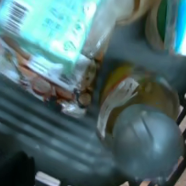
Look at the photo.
The direct distance between the bottle located at [140, 133] and the pale green packet located at [51, 10] works out to 17 centimetres.
The snack bag located at [45, 82] lies at a distance from the spot at pixel [97, 169] of about 13 centimetres.
From the camera's viewpoint, the farther of the pale green packet located at [51, 10] and the snack bag located at [45, 82] is the snack bag.
Of the bottle located at [140, 133] and the spot at pixel [25, 3], the lower depth value goes to the bottle located at [140, 133].
In terms of distance to the camera, between the spot at pixel [97, 169] and the spot at pixel [7, 2] the larger belongs to the spot at pixel [97, 169].
From the viewpoint of this photo, the spot at pixel [126, 31] is 28 centimetres away.
Of the spot at pixel [184, 66] and the spot at pixel [173, 146], the one nearer the lens is the spot at pixel [173, 146].
From the viewpoint of this photo, the spot at pixel [39, 167] is 31 centimetres away.
